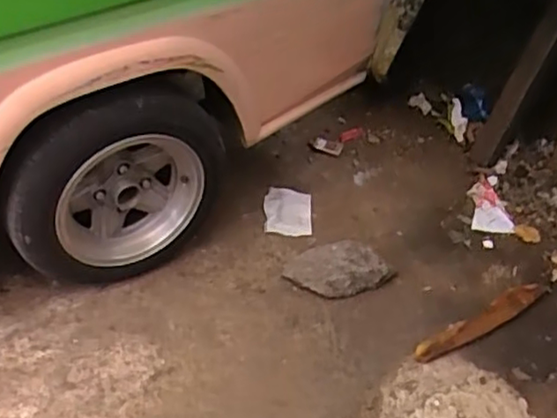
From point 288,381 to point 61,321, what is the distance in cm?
53.8

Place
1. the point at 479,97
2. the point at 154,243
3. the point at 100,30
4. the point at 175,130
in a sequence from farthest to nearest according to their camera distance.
the point at 479,97, the point at 154,243, the point at 175,130, the point at 100,30

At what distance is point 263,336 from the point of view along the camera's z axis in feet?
5.001

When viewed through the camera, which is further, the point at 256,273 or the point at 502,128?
the point at 502,128

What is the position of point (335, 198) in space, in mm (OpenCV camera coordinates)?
(165, -29, 1864)

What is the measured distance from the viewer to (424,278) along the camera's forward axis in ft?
5.449

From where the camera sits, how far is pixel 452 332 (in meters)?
1.526

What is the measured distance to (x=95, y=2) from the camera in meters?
1.170

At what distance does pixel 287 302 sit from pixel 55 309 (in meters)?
0.544

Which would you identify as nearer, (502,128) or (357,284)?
(357,284)

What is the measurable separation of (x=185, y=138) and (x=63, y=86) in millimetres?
288

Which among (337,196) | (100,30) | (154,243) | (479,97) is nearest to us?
(100,30)

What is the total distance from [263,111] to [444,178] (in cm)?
69.1

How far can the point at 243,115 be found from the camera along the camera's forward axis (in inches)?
61.23

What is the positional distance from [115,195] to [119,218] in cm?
8.1

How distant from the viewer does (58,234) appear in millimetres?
1404

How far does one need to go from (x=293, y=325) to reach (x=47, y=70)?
0.784 metres

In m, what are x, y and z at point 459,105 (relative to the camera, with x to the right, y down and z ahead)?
(0.596, -0.341, 2.100)

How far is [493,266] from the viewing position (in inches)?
66.67

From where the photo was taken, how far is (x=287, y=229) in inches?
68.82

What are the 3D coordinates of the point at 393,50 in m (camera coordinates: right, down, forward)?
(0.390, -0.536, 2.169)

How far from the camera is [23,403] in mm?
1347
